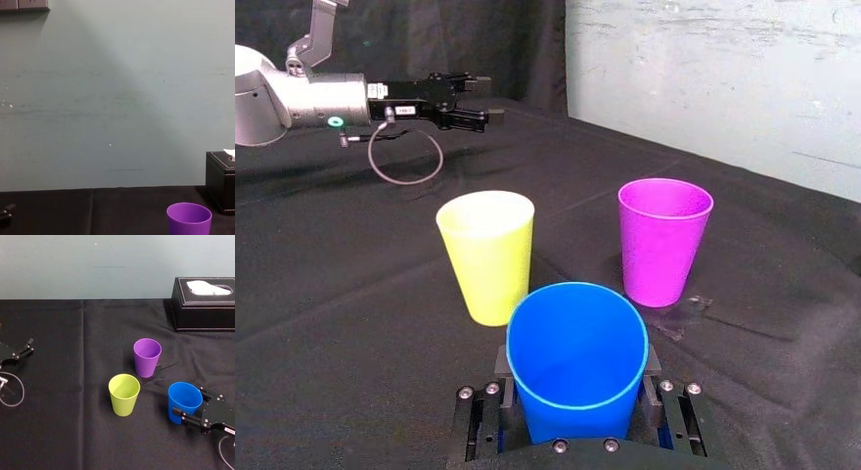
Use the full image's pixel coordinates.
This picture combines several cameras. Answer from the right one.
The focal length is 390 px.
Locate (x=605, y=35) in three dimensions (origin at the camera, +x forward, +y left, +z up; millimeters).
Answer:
(971, -135, 524)

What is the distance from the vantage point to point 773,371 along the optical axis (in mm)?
237

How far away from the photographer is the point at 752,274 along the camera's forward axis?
32.1 cm

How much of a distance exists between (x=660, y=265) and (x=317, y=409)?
23.1 cm

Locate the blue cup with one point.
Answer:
[576,363]

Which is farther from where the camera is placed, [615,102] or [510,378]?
[615,102]

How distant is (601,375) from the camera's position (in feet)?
0.634

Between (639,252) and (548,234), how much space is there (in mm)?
136

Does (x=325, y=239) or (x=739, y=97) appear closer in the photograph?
(x=325, y=239)

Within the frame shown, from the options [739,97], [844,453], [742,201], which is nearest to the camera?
[844,453]

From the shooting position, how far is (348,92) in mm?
409

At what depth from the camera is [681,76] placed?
834mm

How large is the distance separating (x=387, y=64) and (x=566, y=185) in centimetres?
55.8

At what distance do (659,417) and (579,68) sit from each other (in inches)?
42.76

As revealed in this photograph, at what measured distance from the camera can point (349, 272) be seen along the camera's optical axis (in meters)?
0.340

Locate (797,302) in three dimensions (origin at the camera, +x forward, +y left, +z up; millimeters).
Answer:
(290, -186, -47)

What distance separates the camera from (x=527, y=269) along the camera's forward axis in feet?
0.871

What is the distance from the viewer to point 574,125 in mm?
711
